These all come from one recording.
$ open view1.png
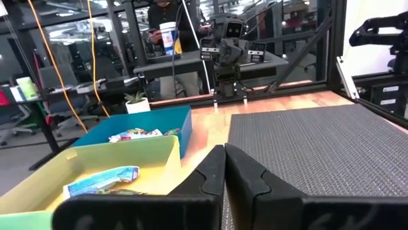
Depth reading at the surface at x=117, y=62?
around 137.7 inches
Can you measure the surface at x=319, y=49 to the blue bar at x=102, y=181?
around 31.2 inches
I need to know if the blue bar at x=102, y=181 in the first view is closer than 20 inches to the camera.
yes
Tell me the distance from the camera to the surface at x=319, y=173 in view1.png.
around 13.6 inches
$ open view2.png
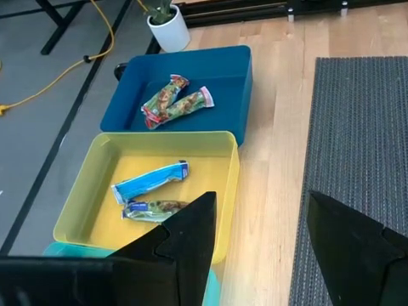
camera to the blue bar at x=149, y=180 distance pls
around 18.1 inches
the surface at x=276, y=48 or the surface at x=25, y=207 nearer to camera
the surface at x=276, y=48
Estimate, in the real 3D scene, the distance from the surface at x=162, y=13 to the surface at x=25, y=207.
around 65.2 inches
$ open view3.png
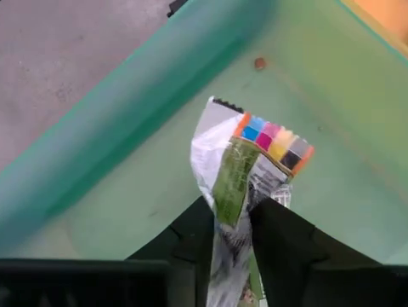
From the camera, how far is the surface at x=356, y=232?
around 6.2 inches
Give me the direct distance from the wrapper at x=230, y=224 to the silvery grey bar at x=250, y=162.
around 0.8 inches
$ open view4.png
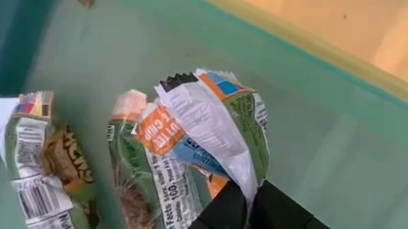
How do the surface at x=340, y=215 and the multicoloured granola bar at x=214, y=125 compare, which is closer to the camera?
the multicoloured granola bar at x=214, y=125
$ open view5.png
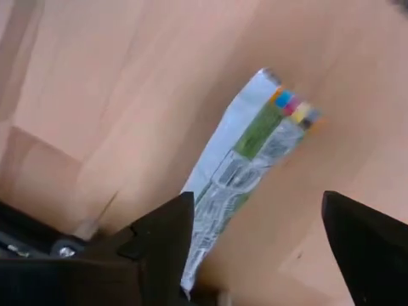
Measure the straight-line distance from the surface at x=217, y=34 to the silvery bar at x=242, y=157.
around 2.4 inches
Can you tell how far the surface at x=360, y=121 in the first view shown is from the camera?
around 19.3 inches
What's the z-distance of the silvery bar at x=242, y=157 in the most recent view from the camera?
around 5.2 inches
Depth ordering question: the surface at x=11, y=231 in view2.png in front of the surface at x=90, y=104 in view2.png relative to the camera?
yes
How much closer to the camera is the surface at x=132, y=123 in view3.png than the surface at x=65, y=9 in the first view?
129.4 inches
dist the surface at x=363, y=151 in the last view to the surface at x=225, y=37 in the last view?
around 3.8 inches
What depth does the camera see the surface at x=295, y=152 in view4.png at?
around 6.0 inches
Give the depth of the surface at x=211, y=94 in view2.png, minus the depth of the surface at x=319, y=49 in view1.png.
-7.3 inches
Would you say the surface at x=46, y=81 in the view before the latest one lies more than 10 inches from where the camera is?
no
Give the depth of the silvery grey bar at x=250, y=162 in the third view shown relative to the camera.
around 3.3 inches
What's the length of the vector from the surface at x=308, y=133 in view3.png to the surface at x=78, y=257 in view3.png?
around 6.2 inches
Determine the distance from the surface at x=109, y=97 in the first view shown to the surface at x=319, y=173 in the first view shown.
around 89.7 inches
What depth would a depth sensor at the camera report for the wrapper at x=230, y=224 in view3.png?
around 3.4 inches
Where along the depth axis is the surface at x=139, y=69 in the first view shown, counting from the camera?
around 43.9 inches
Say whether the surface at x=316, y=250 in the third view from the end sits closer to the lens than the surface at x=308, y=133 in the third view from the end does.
yes
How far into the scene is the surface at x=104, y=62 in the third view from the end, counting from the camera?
around 36.2 inches
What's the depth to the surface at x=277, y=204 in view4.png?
around 3.2 inches
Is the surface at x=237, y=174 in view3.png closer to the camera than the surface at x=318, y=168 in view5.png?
yes
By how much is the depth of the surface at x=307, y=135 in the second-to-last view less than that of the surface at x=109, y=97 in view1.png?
82.0 inches
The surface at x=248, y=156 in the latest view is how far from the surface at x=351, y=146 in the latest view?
around 2.4 inches
